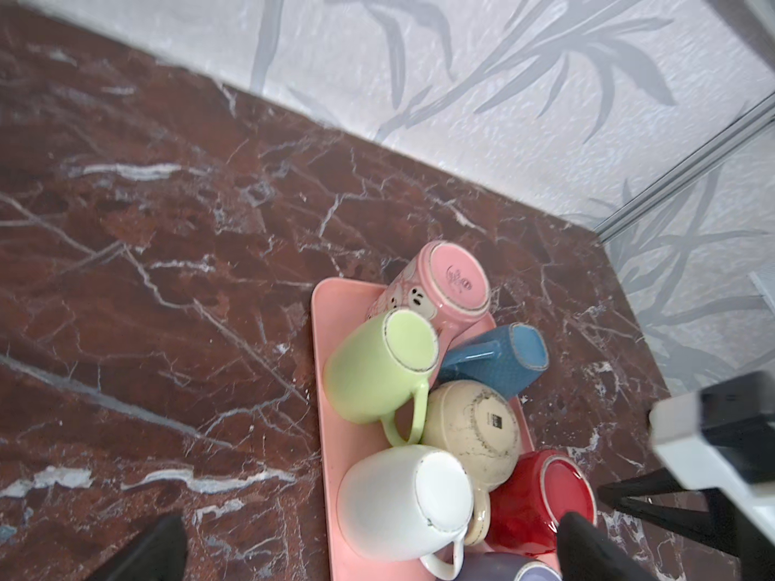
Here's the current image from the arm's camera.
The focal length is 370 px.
(1) how far is the blue mug at (502, 358) in front of gripper along the direction its pointing
(A) 42 centimeters (B) 26 centimeters
Solution: B
(2) Give the lateral move that would center the gripper on the blue mug at (502, 358).
(A) 13 centimeters right (B) 13 centimeters left
Solution: A
(3) Is the white mug at (404, 496) on the left or right of the gripper as seen in the photo?
(A) right (B) left
Solution: A
(4) How far away is the green mug at (379, 369) from the hand's fingertips?
(A) 10 centimeters (B) 21 centimeters (C) 5 centimeters
Solution: B
(5) Does the extended centerline of the gripper come within 4 centimeters of the pink mug at (440, 285)?
(A) Yes (B) No
Solution: B
(6) How much more forward travel do the fingers need to be level with the pink mug at (440, 285)?
(A) 5 centimeters (B) 25 centimeters (C) 12 centimeters
Solution: B
(7) How far must the jaws travel forward to reach the level of the white mug at (404, 496)?
(A) 5 centimeters (B) 12 centimeters (C) 26 centimeters
Solution: B
